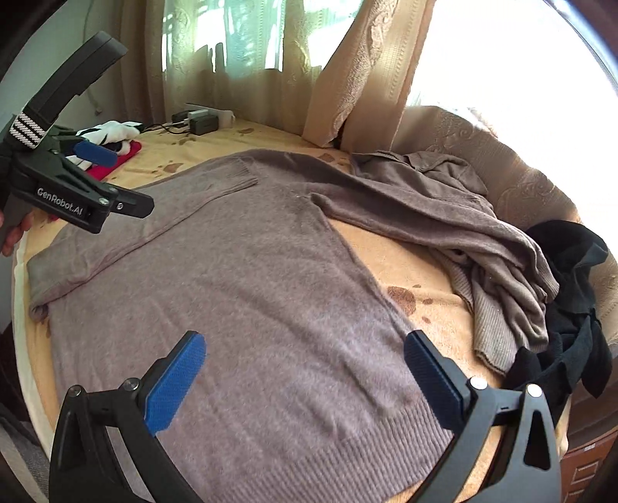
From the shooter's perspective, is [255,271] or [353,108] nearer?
[255,271]

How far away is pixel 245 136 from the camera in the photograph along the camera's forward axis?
47.3 centimetres

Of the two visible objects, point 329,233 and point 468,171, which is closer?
point 329,233

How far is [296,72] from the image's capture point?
0.364m

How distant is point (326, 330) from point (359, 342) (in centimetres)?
3.0

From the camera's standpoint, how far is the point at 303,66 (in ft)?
1.156

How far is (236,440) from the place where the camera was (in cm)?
13.1

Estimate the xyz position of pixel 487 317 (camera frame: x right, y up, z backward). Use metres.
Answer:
(0.209, -0.061, -0.209)

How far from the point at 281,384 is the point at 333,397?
42mm

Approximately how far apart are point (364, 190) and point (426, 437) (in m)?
0.310

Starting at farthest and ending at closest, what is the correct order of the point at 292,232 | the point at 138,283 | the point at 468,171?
the point at 468,171 > the point at 292,232 > the point at 138,283

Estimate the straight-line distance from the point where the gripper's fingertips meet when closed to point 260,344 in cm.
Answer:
7.3

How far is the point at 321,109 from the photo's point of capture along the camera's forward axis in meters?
0.350

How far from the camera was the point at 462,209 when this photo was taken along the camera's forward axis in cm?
26.1

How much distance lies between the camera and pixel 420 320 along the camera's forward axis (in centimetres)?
21.7

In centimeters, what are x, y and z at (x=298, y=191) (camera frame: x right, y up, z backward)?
(-0.9, 9.8, -31.7)

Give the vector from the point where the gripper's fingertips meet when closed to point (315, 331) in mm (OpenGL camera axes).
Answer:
(8, -21, -66)

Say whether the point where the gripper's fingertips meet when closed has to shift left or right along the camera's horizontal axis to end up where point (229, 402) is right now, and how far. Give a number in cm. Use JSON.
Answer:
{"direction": "left", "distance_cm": 5.8}

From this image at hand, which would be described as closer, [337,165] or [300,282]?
[300,282]

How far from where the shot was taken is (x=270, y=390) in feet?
0.527

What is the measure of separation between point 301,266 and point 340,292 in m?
0.047

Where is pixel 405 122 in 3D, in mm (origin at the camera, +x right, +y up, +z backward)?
(180, 254, -345)

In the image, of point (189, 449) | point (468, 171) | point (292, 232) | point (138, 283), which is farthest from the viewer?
point (468, 171)

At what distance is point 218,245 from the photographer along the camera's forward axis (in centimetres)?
24.7

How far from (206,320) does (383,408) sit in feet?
0.543

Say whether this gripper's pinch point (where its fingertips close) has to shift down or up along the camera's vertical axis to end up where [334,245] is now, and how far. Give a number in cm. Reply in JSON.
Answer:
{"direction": "up", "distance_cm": 5.7}

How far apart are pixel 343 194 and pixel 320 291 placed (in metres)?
0.168
